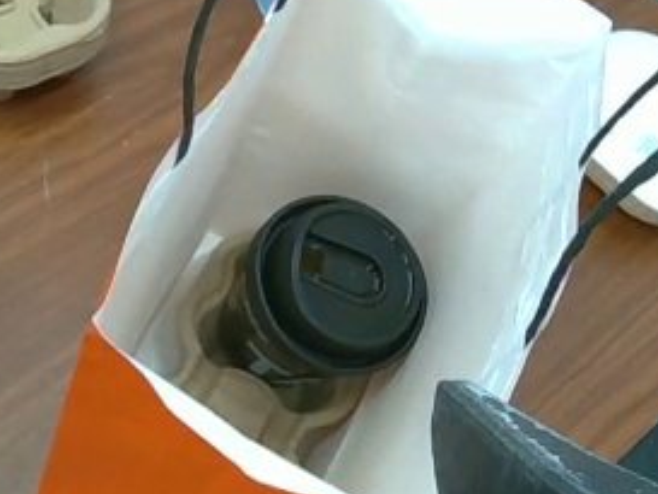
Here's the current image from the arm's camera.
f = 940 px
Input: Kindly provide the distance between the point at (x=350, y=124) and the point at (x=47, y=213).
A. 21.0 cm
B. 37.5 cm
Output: A. 21.0 cm
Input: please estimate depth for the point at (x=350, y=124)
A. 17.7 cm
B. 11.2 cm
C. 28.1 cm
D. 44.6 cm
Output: D. 44.6 cm
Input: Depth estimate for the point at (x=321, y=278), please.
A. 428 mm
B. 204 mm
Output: A. 428 mm
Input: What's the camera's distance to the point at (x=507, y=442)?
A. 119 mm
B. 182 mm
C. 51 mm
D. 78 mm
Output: A. 119 mm
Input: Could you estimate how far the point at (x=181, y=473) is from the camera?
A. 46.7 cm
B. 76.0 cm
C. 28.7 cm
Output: C. 28.7 cm
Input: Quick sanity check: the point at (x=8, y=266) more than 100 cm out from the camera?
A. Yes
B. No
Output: B. No
